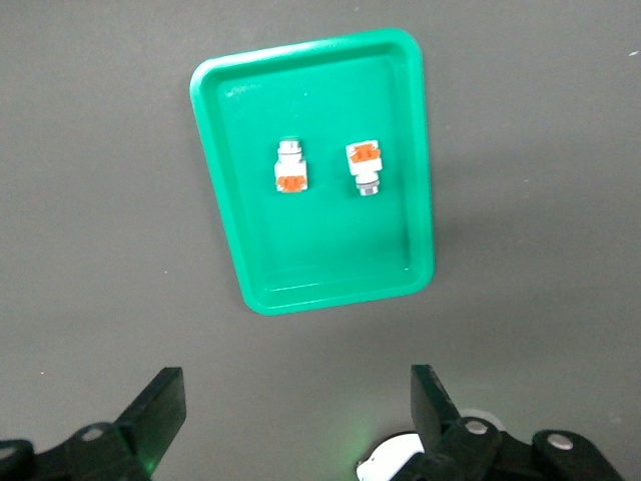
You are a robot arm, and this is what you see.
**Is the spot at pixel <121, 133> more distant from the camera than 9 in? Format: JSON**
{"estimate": true}

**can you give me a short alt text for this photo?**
small white and orange parts in a green tray

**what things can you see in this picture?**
a green tray, some small white and orange connector-like parts, black gripper fingers and a white object near the bottom edge, all over a grey surface.

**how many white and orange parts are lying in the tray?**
there are two of them.

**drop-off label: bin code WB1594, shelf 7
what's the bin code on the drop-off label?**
WB1594

